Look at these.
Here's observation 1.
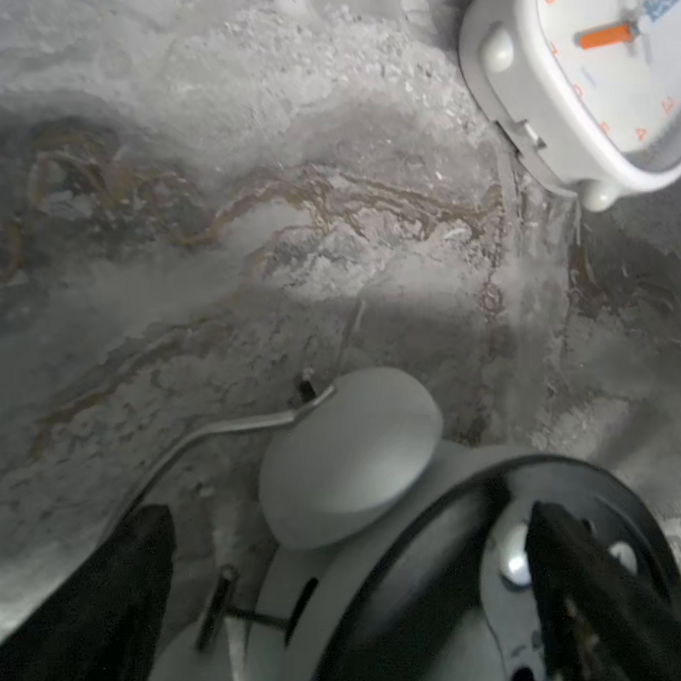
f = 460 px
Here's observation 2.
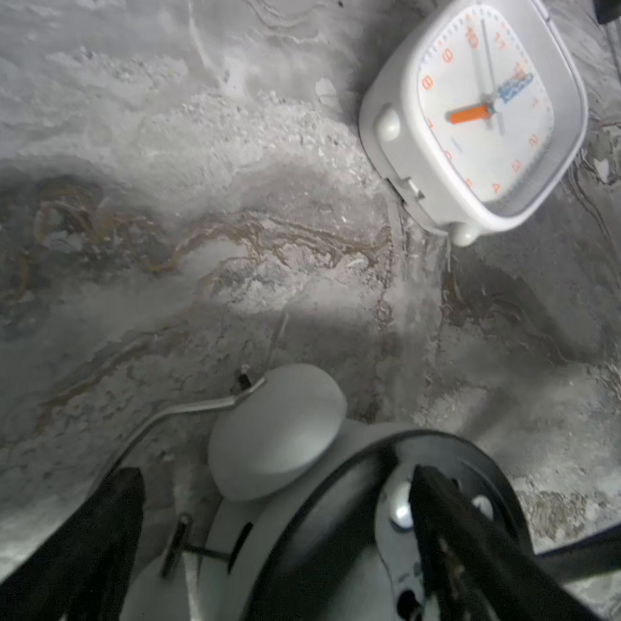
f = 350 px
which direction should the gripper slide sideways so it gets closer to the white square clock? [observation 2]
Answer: right
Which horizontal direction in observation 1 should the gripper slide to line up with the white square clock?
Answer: right
